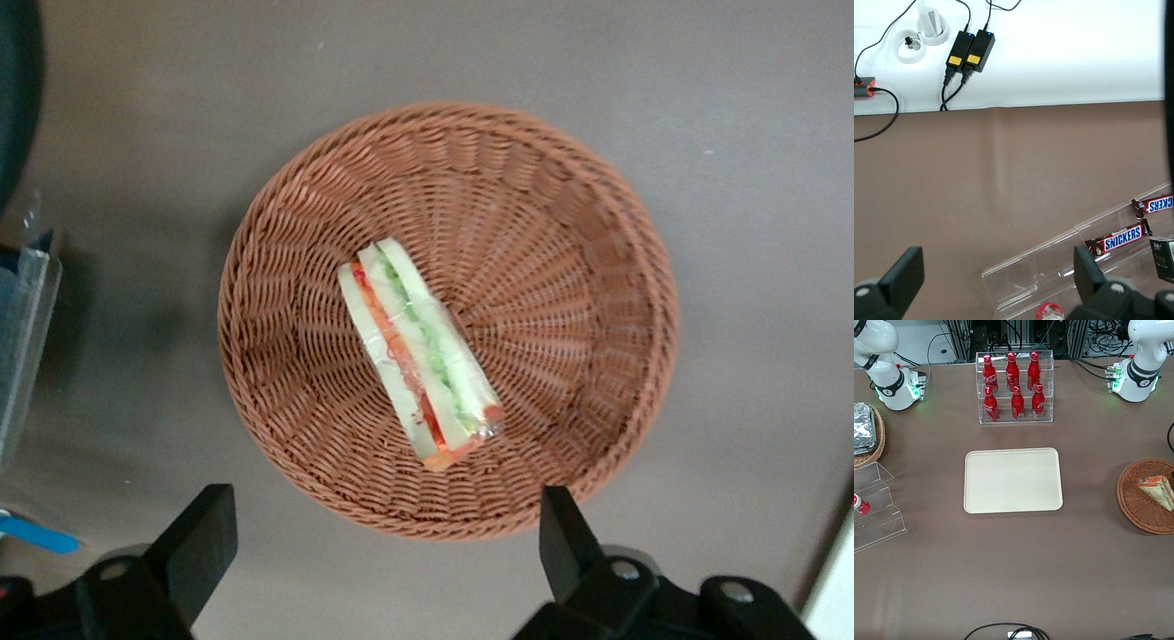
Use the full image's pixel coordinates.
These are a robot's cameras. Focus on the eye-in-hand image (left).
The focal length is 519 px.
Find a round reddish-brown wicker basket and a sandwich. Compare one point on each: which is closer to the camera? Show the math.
Round reddish-brown wicker basket: at (587, 239), depth ≈ 34.1 cm
Sandwich: at (421, 354), depth ≈ 29.2 cm
Comparison: 29.2 < 34.1
Closer: sandwich
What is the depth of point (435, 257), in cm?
35.4
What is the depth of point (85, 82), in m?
0.351
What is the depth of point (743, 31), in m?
0.325
